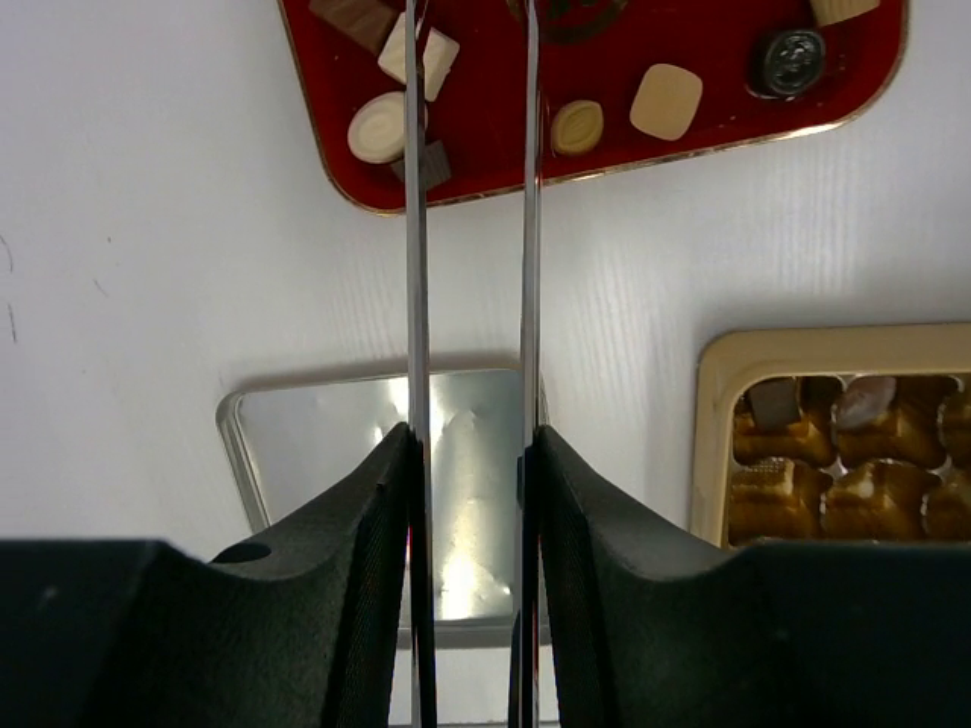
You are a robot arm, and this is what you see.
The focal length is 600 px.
how much further forward from the fingertips to the red tray at [729, 114]
I need it in mm. A rough figure will do. Answer in JSON.
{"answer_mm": 163}
Figure out the distance from the fingertips to the chocolate at [668, 100]. I need it in mm. A rough figure will do. Answer in JSON.
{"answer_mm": 179}
In order to align with the red tray at [729, 114], should the arm translate left or right? Answer in JSON.
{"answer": "right"}
